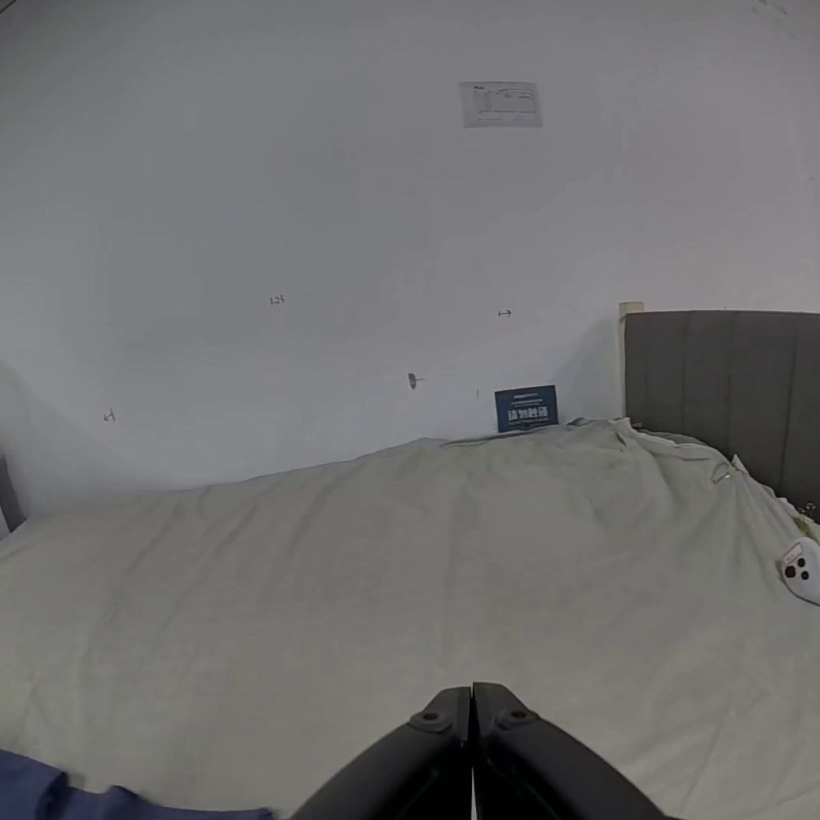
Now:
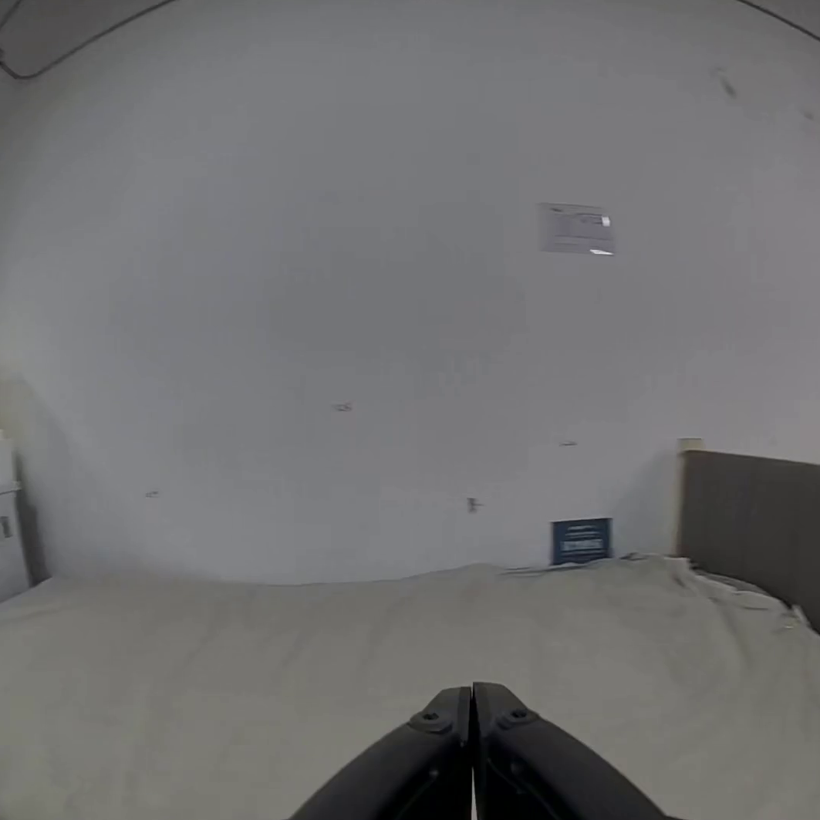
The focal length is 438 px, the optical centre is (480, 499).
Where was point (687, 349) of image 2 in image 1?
[625, 215]
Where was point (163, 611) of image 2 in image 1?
[126, 525]
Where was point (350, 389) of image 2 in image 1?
[282, 283]
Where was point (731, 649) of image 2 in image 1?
[663, 495]
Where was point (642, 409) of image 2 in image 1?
[580, 275]
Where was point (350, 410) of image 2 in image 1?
[284, 304]
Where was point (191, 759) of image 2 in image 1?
[137, 636]
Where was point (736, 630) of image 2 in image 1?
[670, 479]
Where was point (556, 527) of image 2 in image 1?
[500, 397]
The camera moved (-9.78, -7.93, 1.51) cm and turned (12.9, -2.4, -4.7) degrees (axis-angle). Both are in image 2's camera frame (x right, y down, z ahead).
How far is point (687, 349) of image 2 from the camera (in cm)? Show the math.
Same point in image 1: (625, 215)
Lens distortion: too large to triangulate
Depth: about 117.8 cm
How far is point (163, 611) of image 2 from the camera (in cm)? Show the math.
Same point in image 1: (126, 525)
Lens distortion: too large to triangulate
Depth: about 85.1 cm
